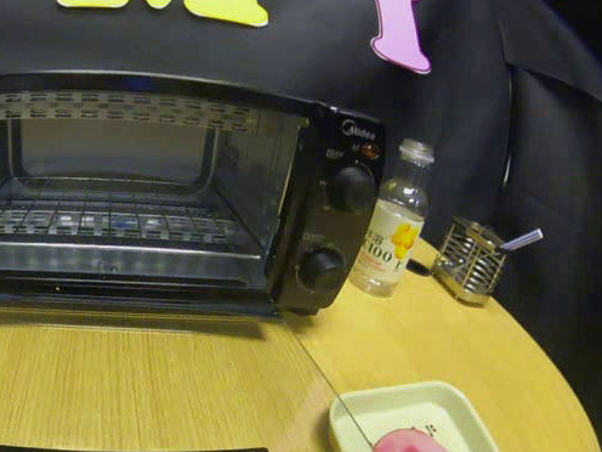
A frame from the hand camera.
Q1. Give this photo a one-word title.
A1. Tabletop

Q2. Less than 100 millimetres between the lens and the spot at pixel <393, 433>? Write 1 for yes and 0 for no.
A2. 0

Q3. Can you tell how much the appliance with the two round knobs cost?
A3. No, the photo doesn't show its price.

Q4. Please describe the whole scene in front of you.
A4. A black toaster oven sits on a light wooden table, with a clear labelled bottle and a wire-like metal holder to its right. A pale dish with something pink in it is near the bottom edge. Dark fabric hangs behind, with parts of colourful cut-out shapes at the top.

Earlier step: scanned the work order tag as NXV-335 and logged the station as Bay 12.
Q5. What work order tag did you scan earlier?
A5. NXV-335

